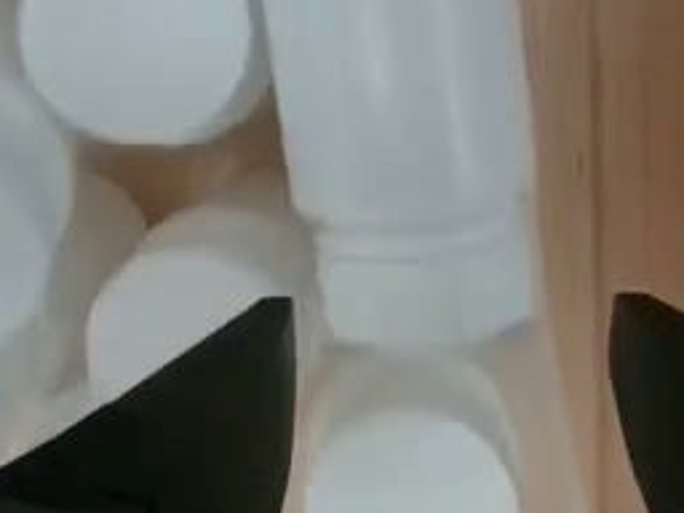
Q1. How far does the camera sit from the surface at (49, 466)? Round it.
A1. Its depth is about 7 centimeters.

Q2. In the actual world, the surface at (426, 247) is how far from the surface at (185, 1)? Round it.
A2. 5 centimeters

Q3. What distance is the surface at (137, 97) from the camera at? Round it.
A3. Depth: 13 centimeters.

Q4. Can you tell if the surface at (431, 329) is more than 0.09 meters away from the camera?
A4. Yes.

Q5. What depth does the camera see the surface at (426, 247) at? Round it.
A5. Roughly 13 centimeters from the viewpoint.

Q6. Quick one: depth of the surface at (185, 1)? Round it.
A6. It's about 13 centimeters away.

